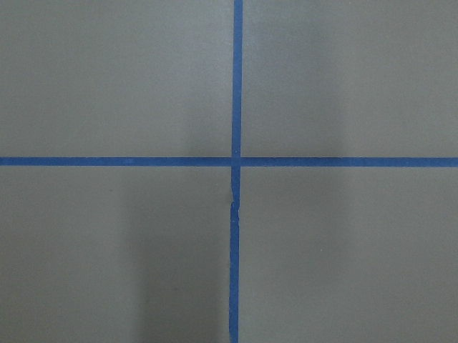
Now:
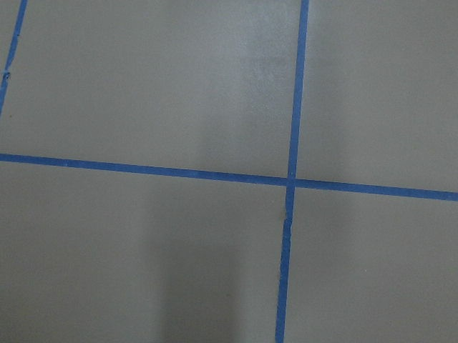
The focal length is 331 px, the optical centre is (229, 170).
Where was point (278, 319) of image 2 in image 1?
[231, 311]
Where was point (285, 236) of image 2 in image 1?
[233, 221]
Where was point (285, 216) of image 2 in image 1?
[232, 199]
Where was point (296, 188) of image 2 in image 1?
[242, 167]
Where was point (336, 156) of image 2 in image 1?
[283, 129]
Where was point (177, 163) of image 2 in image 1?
[110, 151]
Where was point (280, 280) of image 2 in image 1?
[230, 269]
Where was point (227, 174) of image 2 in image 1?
[165, 158]
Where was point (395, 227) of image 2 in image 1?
[350, 201]
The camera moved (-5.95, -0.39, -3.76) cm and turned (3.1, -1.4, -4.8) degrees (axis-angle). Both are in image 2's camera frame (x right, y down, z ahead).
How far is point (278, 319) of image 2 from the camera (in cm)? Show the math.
In image 1: (231, 311)
Lens distortion: small
With the camera's turn undone = (231, 311) rotated by (-3.1, 1.4, 4.8) degrees = (226, 333)
Disparity in x = 226 - 278 = -52 px
Pixels from centre = 226 - 229 = -3 px
Depth = (focal length · move right - pixels from centre · move ahead) / disparity = (331 · (-5.95) - (-3) · (-3.76)) / (-52) = (-1969.45 - 11.28) / (-52) = -1980.73 / (-52) = 38.1 cm
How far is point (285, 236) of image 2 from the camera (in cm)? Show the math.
In image 1: (233, 221)
Lens distortion: small
With the camera's turn undone = (233, 221) rotated by (-3.1, 1.4, 4.8) degrees = (236, 240)
Disparity in x = 236 - 285 = -49 px
Pixels from centre = 236 - 229 = 7 px
Depth = (focal length · move right - pixels from centre · move ahead) / disparity = (331 · (-5.95) - 7 · (-3.76)) / (-49) = (-1969.45 - (-26.32)) / (-49) = -1943.13 / (-49) = 39.7 cm
